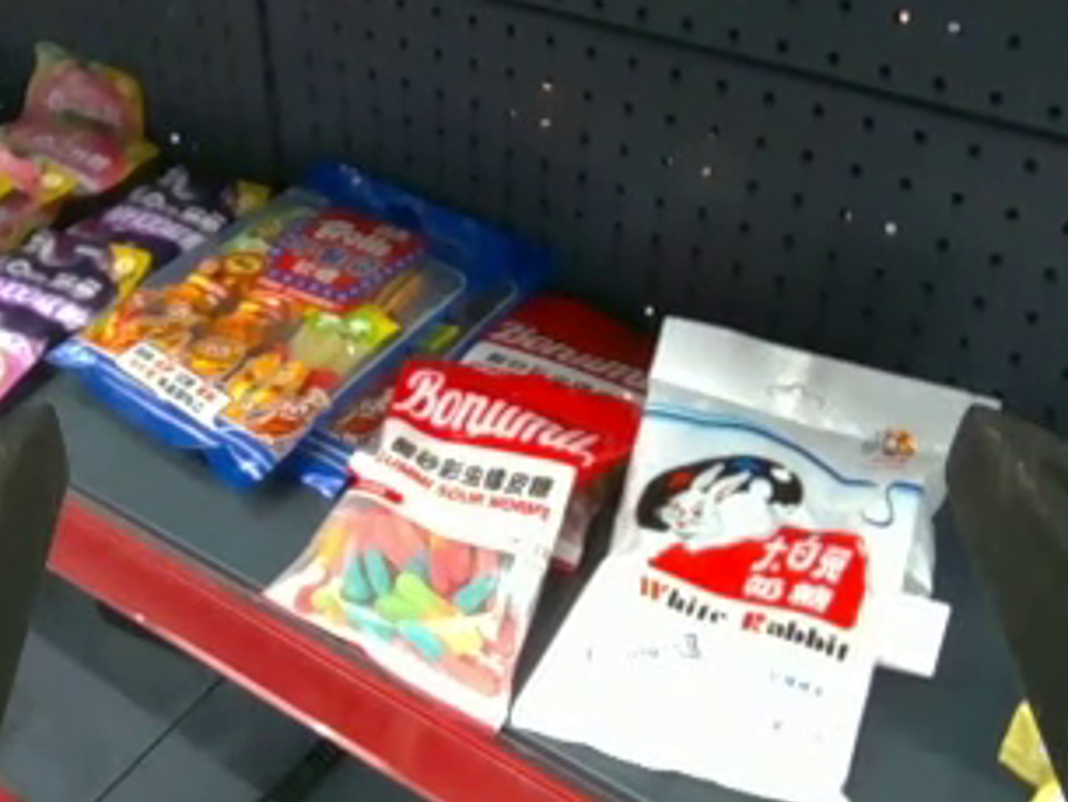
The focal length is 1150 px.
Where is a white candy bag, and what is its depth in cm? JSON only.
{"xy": [747, 607], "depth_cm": 48.8}
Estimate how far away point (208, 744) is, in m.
0.94
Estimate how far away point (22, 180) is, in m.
0.77
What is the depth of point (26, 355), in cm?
65.1
